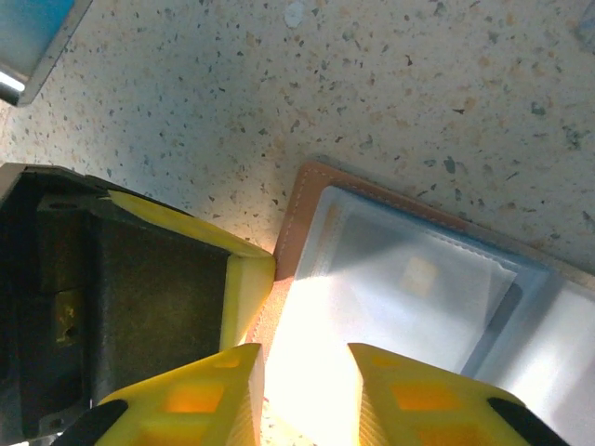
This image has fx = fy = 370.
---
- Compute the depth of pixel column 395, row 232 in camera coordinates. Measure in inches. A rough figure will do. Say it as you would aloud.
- four inches
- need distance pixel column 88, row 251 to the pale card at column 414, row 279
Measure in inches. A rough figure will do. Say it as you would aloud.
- four inches
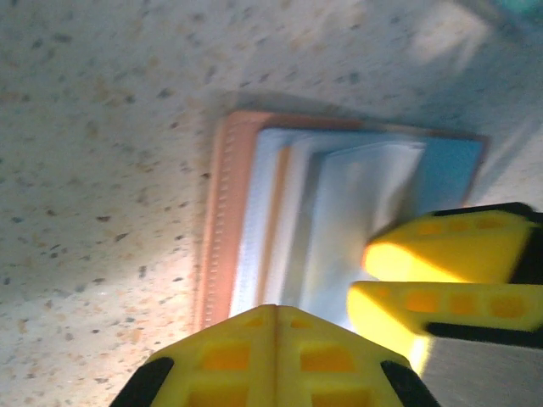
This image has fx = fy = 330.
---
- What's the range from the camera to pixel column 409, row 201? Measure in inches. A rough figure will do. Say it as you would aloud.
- six inches
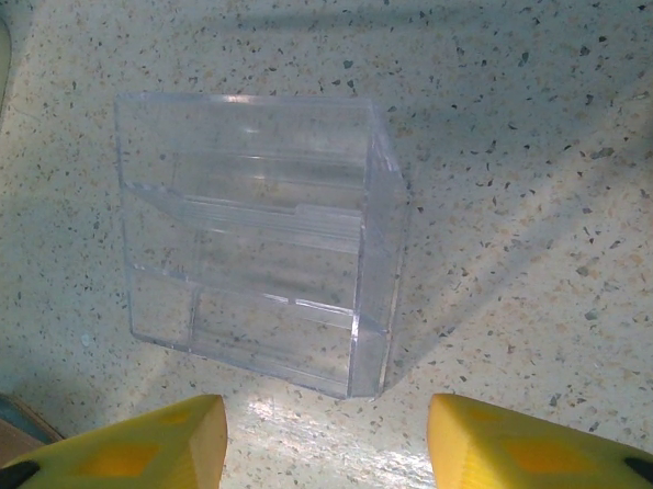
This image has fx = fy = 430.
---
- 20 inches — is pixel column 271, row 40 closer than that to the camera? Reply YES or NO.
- YES
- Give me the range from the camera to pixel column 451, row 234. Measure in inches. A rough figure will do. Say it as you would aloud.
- seven inches
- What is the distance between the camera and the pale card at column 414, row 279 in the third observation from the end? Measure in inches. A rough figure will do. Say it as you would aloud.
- four inches
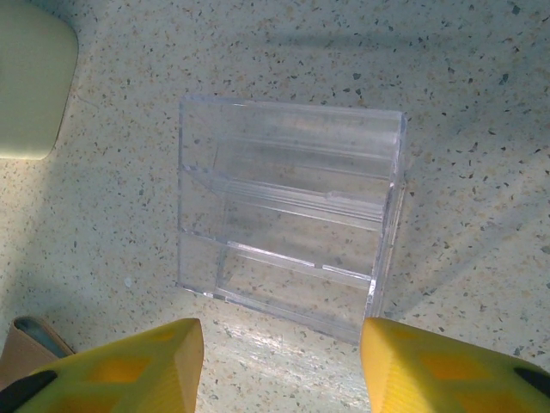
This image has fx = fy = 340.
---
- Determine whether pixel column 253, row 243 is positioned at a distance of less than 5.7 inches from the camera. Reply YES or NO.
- NO
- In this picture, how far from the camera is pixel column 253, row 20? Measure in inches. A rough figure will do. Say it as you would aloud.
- eight inches
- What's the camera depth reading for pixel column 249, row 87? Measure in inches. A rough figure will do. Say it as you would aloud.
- eight inches
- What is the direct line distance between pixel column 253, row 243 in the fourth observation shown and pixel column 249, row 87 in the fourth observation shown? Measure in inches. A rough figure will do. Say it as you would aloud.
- four inches
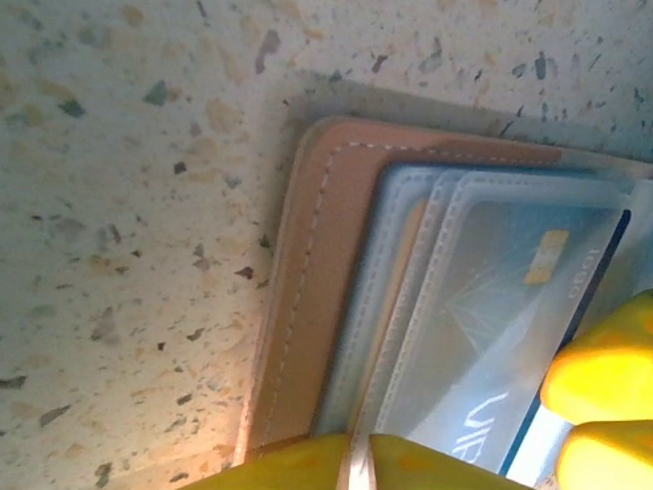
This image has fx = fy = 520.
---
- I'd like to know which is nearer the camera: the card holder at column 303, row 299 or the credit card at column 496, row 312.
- the card holder
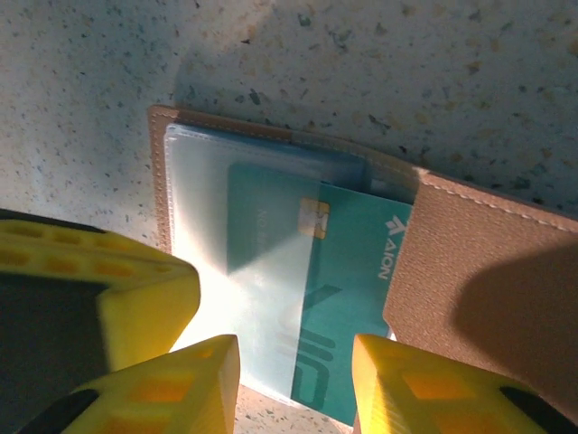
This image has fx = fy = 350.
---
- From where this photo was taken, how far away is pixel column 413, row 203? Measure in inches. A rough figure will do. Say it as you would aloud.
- three inches
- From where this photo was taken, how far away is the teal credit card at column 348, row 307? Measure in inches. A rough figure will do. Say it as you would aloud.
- four inches
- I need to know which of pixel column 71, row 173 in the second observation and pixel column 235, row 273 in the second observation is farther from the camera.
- pixel column 235, row 273 in the second observation
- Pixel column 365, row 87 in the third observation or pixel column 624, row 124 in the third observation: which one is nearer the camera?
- pixel column 624, row 124 in the third observation
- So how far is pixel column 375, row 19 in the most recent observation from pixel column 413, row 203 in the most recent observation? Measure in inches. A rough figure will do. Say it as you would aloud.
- two inches
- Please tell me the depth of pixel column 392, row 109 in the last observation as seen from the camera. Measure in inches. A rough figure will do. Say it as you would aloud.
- four inches
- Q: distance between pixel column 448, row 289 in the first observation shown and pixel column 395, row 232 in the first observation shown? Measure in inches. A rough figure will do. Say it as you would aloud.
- one inch
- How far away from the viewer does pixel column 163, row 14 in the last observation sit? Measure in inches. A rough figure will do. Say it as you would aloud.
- five inches
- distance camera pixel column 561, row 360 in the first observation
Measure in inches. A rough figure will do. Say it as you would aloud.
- four inches
